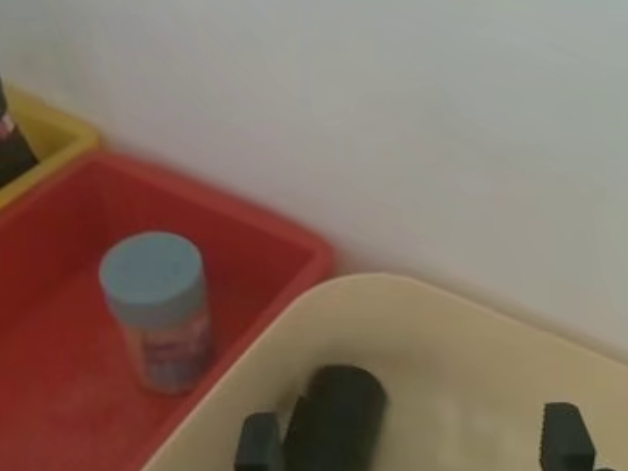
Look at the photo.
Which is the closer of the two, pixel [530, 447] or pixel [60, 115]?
pixel [530, 447]
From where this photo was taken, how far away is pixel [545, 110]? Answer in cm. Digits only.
28.4
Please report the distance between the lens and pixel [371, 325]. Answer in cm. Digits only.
36.6
